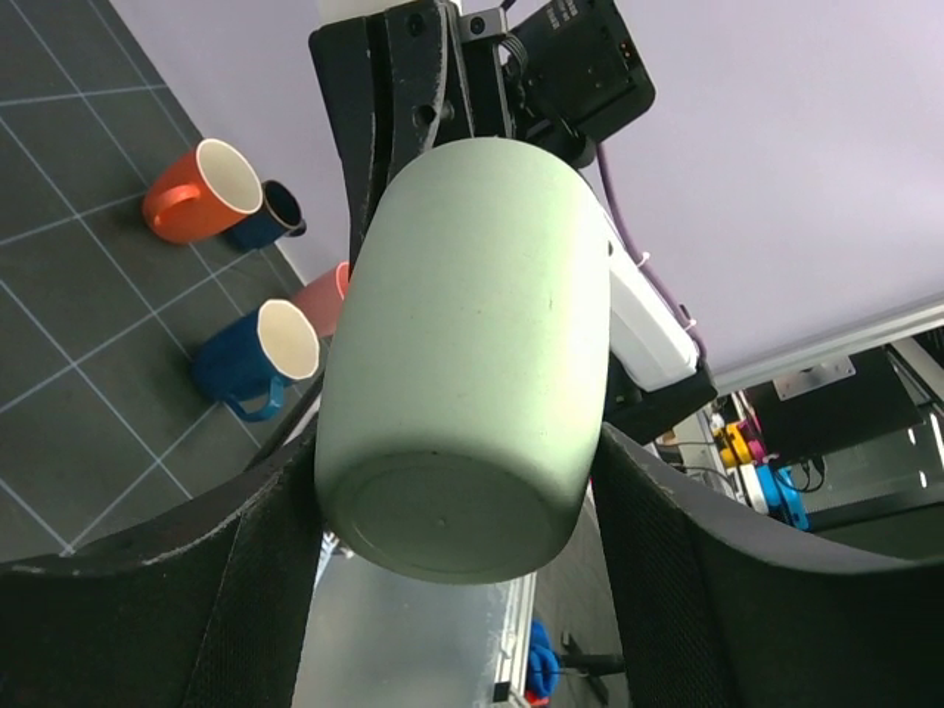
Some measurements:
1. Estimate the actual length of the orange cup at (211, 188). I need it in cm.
11.9 centimetres.
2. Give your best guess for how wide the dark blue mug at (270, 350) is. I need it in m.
0.083 metres.
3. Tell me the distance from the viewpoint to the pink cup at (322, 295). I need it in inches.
27.7 inches.
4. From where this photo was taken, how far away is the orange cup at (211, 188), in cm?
55.1 centimetres.
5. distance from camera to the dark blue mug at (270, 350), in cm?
54.5 centimetres.
